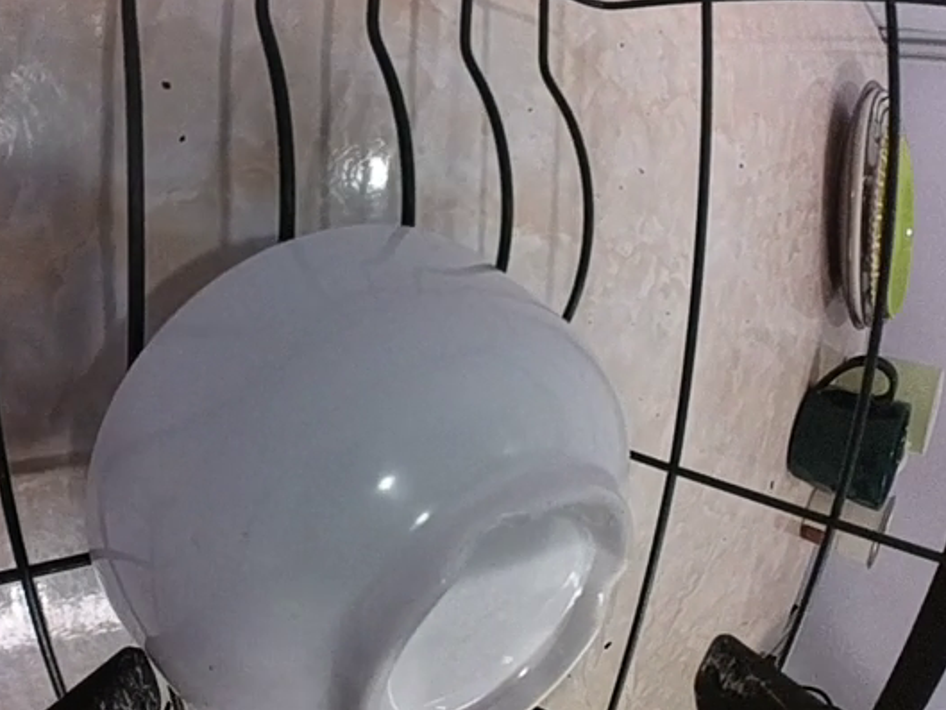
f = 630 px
<question>Where would you grab the dark mug, its right or left side, to pull it out toward the nearest side edge of the image? Answer in JSON.</question>
<answer>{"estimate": "right"}</answer>
<question>Should someone behind the camera, looking the same way, grab the dark mug with their right or left hand to avoid reaching across their body? Answer in JSON.</question>
<answer>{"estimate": "right"}</answer>
